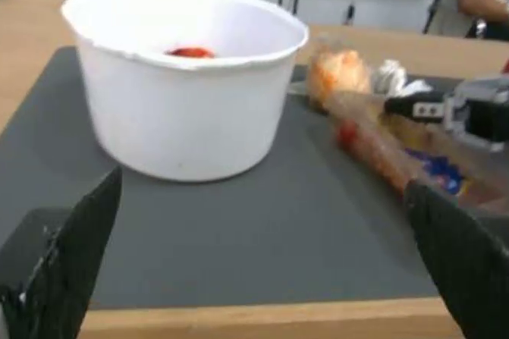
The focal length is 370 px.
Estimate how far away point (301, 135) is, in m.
0.434
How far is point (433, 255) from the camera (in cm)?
11.2
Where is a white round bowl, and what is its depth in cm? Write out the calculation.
Location: (179, 118)
Edge pixels: (81, 67), (285, 97)
Apparent size = sqrt((285 - 81)**2 + (97 - 67)**2) = 206 px
Physical size ~ 18.2 cm
Depth = focal length * physical size / apparent size = 370 * 18.2 / 206 = 32.7 cm
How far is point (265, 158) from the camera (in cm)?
39.1
